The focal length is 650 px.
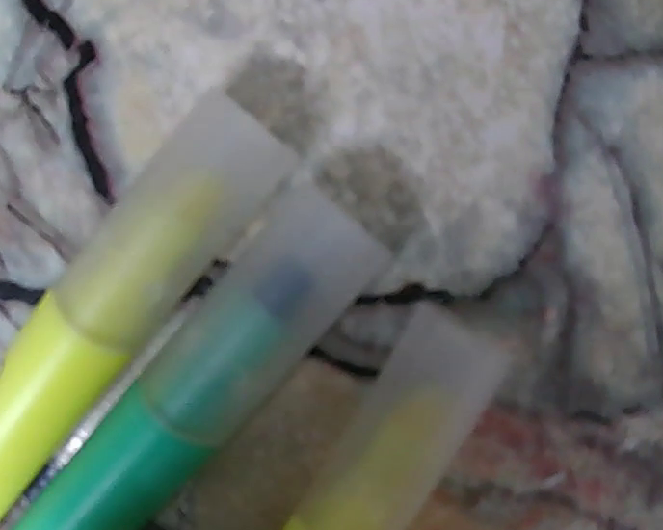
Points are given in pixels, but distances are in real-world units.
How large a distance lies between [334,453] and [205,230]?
36mm

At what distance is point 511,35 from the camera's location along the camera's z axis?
86 mm

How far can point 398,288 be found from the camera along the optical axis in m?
0.091

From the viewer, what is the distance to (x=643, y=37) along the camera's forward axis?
0.086 m

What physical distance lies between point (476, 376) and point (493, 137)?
33 mm

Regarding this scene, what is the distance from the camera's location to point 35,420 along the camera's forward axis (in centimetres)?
8.1

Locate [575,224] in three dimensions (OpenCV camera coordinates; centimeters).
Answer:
(3.5, -0.6, 8.9)

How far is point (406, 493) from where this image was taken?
0.278ft

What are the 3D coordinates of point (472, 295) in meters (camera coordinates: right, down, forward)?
(0.020, 0.004, 0.091)

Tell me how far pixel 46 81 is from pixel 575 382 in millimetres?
92

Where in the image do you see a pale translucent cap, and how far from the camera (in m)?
(182, 213), 0.081 m

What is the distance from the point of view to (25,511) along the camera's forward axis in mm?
88

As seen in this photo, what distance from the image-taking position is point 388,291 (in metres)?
0.091

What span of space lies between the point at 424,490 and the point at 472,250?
3.4cm

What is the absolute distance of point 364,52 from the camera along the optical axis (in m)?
0.087
